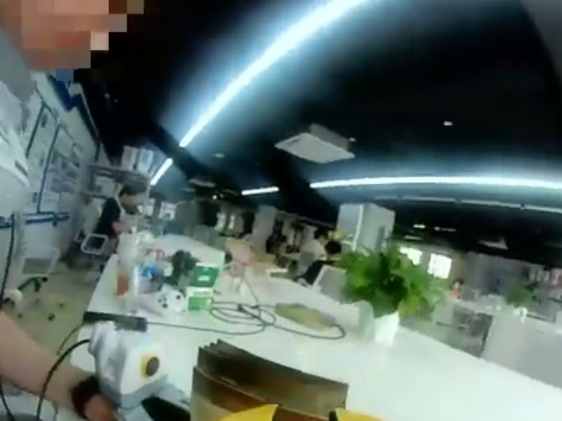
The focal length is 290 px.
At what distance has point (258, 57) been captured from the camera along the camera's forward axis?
2834 millimetres

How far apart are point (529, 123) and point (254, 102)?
332.5 cm

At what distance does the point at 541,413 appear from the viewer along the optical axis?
0.357m

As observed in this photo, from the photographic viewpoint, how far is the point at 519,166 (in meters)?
2.964

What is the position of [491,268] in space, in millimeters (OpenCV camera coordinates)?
(4142, 973, 4703)

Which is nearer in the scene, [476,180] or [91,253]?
[91,253]

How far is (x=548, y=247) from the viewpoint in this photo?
4.037 metres

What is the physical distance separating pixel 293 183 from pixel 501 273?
4.586m

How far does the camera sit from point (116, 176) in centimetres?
496.7

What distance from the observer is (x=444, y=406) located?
437 millimetres

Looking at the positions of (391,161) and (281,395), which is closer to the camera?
(281,395)

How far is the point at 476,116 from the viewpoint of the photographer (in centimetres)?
258.1

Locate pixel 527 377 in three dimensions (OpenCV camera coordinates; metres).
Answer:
(0.806, 0.506, 0.597)

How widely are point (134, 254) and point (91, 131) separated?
195.95 inches

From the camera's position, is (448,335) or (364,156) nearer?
(448,335)

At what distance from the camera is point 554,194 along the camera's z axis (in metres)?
3.164

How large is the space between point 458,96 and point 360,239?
11.915ft
